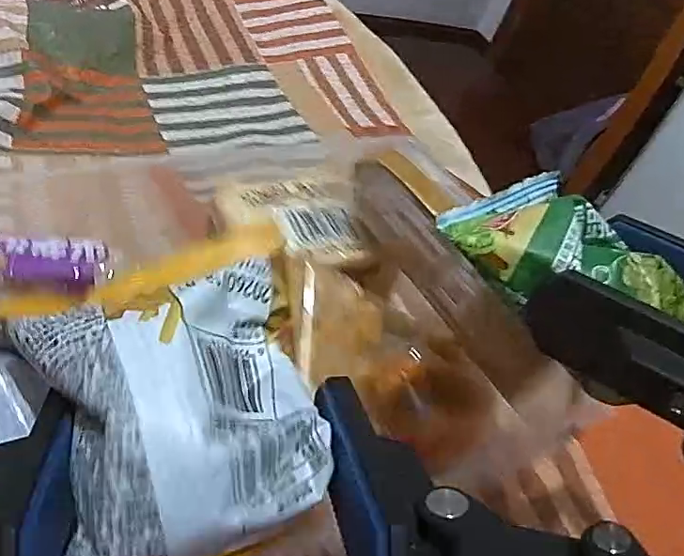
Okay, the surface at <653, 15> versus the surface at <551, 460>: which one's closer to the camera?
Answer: surface at <551, 460>
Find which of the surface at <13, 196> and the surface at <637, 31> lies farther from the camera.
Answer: surface at <637, 31>
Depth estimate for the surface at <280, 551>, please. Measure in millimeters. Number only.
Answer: 197
